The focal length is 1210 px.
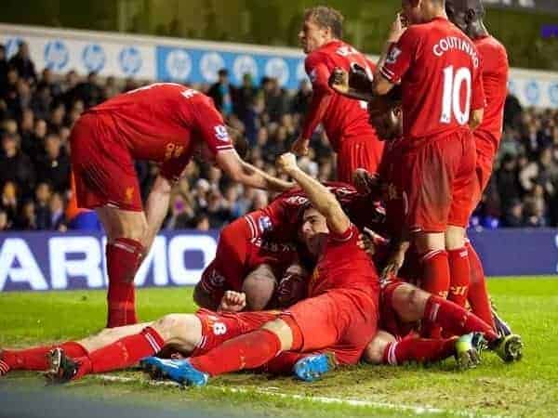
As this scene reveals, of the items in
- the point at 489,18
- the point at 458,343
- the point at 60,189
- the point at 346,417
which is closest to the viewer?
the point at 346,417

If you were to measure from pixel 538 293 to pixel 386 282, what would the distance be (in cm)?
798

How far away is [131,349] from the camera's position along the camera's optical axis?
6.63m

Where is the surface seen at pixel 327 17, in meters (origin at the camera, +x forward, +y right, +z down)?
(10.50, 0.42, -1.67)

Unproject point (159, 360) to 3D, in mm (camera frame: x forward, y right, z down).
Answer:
(6297, -622, 792)

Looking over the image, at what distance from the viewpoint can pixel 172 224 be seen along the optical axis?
58.7 feet

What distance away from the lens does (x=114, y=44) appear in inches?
816

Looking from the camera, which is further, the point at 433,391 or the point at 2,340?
the point at 2,340

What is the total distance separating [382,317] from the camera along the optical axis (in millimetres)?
7613

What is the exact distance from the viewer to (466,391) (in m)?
6.55

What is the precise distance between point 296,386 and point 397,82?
2.41m

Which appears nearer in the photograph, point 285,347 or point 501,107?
point 285,347

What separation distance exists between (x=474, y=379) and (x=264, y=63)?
1672cm

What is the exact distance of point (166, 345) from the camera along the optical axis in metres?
6.91

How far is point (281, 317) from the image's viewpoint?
22.7 feet

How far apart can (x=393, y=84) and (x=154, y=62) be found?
13.4m

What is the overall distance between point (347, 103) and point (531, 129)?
16225mm

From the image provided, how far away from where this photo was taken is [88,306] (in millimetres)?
12445

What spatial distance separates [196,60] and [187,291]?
741 centimetres

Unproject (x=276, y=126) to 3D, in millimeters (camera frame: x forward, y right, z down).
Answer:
(21094, -41, -1436)

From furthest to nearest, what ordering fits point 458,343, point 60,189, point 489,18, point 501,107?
point 489,18
point 60,189
point 501,107
point 458,343

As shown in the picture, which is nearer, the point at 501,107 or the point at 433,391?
the point at 433,391

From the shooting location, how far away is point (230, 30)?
23875 millimetres
